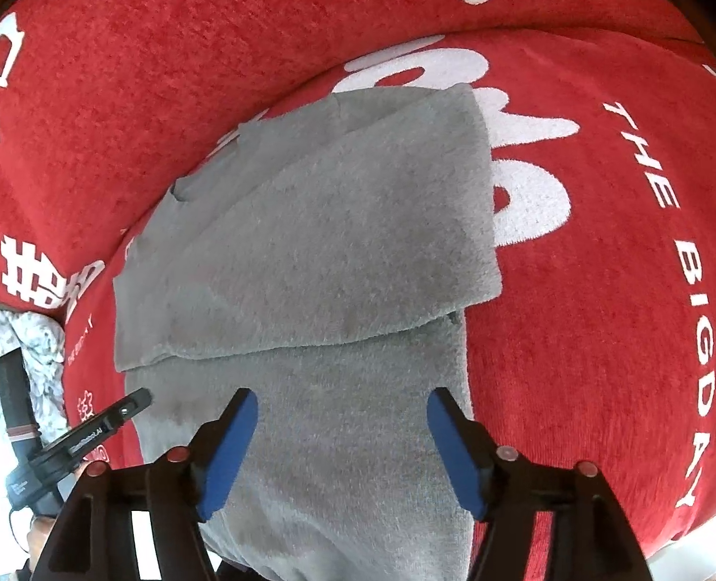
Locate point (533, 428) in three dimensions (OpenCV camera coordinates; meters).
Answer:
(0.100, 0.074, 0.136)

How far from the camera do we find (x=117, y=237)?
0.41 meters

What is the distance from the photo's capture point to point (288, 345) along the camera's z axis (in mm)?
198

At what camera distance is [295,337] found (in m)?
0.19

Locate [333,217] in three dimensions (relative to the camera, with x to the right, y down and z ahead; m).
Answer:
(-0.016, -0.048, 0.196)

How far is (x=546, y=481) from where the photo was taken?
6.4cm

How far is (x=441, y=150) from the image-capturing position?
0.567ft

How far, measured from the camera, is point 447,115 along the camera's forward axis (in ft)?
0.57

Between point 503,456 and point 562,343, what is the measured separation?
0.308ft

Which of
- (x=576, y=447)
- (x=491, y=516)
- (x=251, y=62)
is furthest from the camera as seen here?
(x=251, y=62)

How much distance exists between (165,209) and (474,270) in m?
0.36

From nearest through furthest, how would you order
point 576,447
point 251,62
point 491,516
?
1. point 491,516
2. point 576,447
3. point 251,62

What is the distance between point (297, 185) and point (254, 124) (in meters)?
0.11

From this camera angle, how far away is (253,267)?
222 millimetres

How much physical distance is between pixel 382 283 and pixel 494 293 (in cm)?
6.3

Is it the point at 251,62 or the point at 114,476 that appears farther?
the point at 251,62

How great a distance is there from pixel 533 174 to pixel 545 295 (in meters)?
0.07

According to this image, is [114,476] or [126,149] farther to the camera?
[126,149]

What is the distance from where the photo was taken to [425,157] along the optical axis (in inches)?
6.93

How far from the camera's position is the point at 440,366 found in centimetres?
15.6

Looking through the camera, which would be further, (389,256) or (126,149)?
(126,149)

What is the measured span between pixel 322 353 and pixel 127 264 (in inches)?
14.65

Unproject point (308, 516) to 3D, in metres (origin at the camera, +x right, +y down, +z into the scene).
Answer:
(-0.034, 0.162, 0.173)
